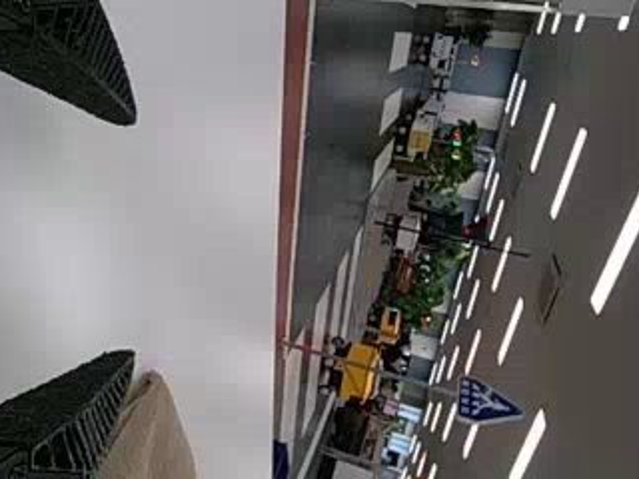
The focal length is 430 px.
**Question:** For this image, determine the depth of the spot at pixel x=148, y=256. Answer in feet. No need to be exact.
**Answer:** 1

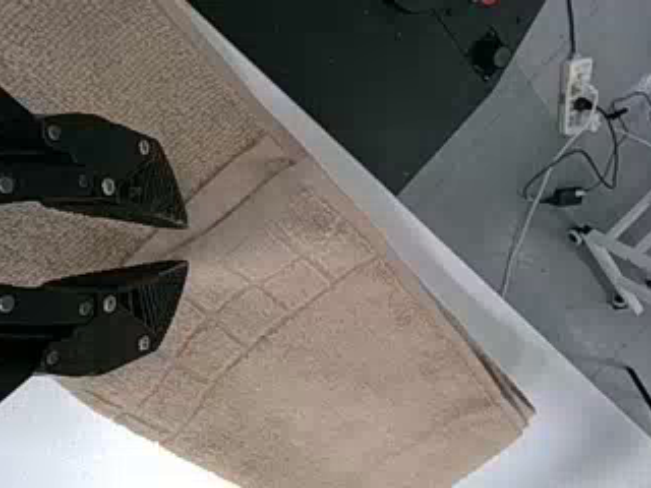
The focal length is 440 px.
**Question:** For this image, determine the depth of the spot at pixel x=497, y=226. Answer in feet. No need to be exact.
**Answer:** 4

